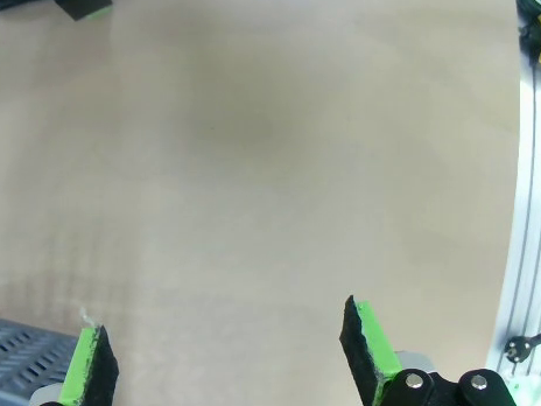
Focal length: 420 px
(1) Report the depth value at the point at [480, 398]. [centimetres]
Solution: 8.6
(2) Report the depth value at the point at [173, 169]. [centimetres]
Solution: 29.1
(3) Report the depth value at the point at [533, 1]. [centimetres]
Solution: 46.0
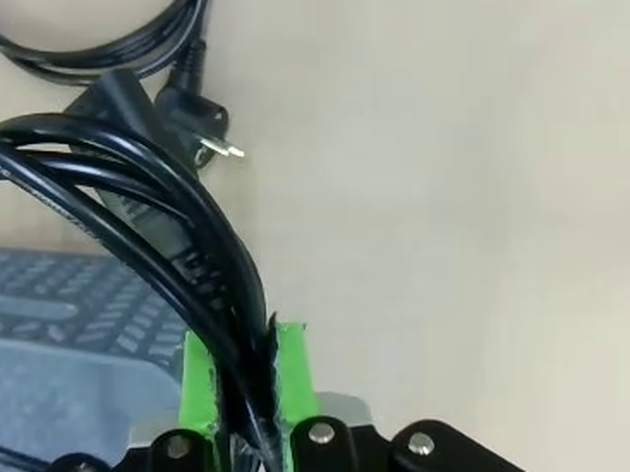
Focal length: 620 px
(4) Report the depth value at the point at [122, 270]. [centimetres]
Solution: 34.6
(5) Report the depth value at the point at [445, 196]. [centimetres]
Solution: 34.4
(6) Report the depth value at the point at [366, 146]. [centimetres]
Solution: 33.7
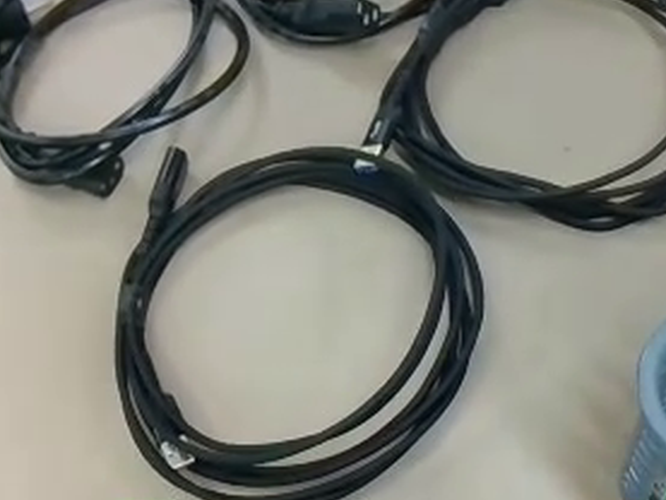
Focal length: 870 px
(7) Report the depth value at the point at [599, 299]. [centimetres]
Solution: 37.4
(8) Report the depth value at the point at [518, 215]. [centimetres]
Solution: 40.0
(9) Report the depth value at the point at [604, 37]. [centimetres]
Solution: 43.9
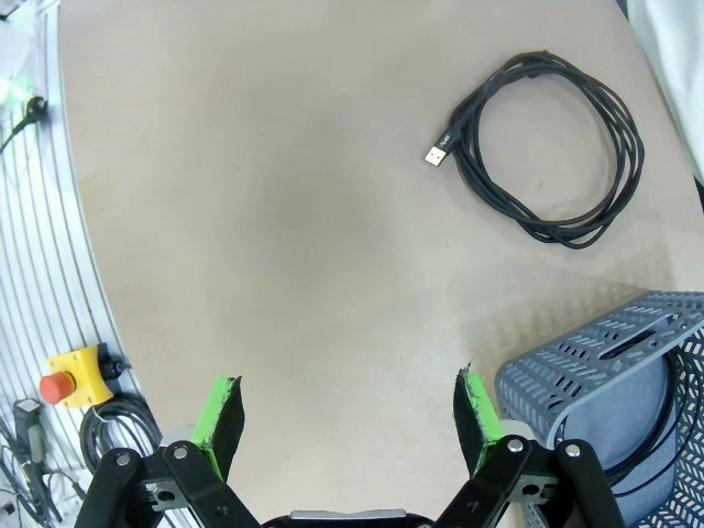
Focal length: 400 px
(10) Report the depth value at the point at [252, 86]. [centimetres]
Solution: 30.4
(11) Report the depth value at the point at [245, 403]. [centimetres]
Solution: 31.7
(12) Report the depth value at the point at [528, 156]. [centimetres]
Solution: 30.4
